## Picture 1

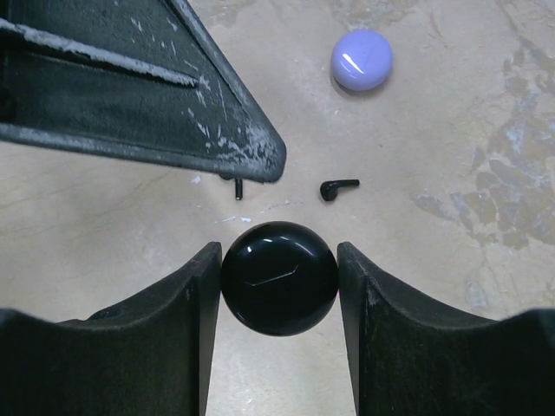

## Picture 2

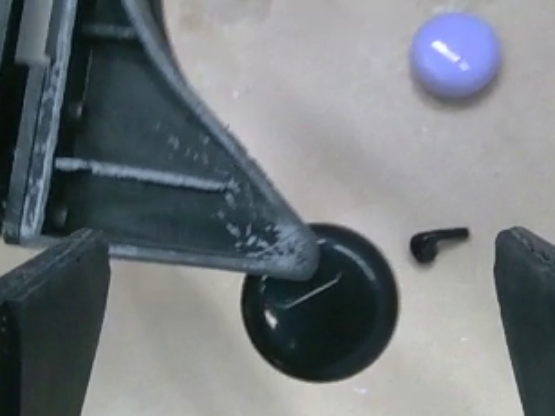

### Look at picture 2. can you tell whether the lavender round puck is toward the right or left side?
right

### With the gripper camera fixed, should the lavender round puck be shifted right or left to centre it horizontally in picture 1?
left

